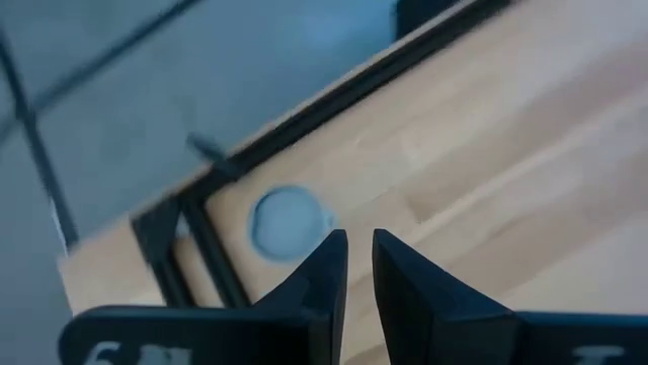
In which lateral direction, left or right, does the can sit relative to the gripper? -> Left.
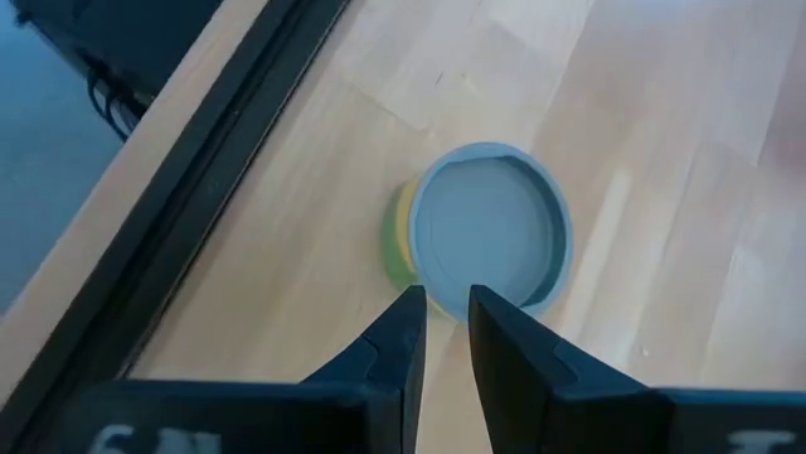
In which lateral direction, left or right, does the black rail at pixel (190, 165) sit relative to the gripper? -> Left.
